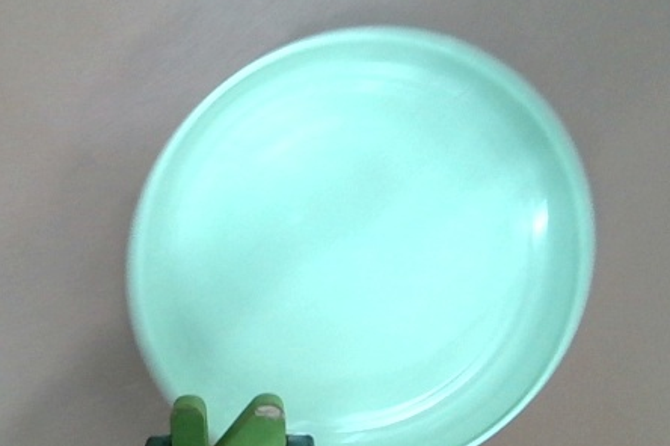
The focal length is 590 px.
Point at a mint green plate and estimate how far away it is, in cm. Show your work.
Location: (362, 235)
Edge pixels: (159, 161), (571, 338)
Size in the image = sqrt((571 - 159)^2 + (338 - 161)^2) = 448 px
Actual size ≈ 19.5 cm
Depth = focal length * actual size / size in the image = 590 * 19.5 / 448 = 25.7 cm
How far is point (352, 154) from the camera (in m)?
0.256
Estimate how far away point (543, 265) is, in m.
0.265
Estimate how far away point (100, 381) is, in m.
0.276
